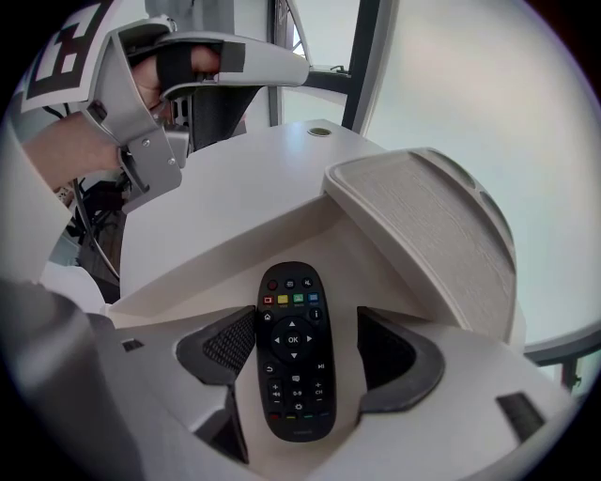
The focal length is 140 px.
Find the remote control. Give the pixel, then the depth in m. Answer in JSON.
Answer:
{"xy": [296, 358], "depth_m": 0.085}

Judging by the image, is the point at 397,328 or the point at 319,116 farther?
the point at 319,116

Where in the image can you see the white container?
(217, 258)

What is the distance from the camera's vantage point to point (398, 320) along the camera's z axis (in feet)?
0.232

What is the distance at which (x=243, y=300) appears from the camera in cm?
13.9

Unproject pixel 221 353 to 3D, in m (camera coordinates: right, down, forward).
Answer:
(-0.048, 0.067, 0.063)

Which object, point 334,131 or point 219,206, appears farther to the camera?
point 334,131

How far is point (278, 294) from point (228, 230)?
110mm

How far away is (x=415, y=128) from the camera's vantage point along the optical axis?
405 mm

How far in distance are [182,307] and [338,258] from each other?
19.9cm

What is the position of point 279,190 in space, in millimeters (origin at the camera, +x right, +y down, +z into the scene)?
(-34, -73, 205)

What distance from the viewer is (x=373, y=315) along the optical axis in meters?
0.086

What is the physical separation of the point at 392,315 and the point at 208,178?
1.065 feet

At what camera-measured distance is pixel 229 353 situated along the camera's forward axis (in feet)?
0.230

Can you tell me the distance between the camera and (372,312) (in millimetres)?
90

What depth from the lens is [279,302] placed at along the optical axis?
0.105m

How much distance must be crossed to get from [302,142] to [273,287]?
31.7 centimetres

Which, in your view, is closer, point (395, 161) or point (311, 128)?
point (395, 161)

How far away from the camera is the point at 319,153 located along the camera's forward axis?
0.264 meters
